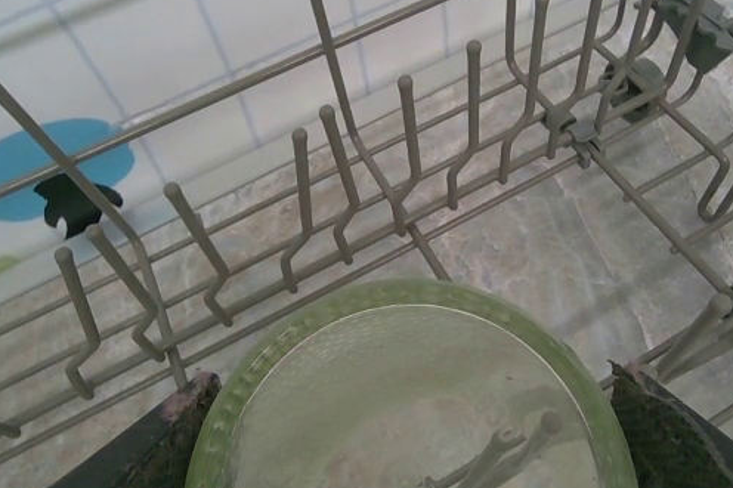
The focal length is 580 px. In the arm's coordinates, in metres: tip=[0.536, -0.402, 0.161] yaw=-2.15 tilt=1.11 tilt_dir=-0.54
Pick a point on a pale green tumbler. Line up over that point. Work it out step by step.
Pale green tumbler: at (411, 416)
Spot straight below the gripper: (417, 404)
Offset right in the picture ≈ -0.001 m
Offset up in the picture ≈ -0.002 m
Picture right, in the arm's axes = (cos(yaw), sin(yaw)) = (cos(-2.15), sin(-2.15)) = (-0.547, -0.837)
Picture up, in the arm's axes = (-sin(yaw), cos(yaw)) = (0.837, -0.547)
Move = offset right × picture right + offset up × picture up = -0.001 × (-0.547, -0.837) + (-0.002) × (0.837, -0.547) = (-0.001, 0.002) m
Goal = tip + move = (0.536, -0.402) + (-0.001, 0.002) = (0.535, -0.400) m
Length of the move = √((-0.001)² + 0.002²) = 0.002 m
Already lined up (within 0.02 m)? 0.002 < 0.02, so yes
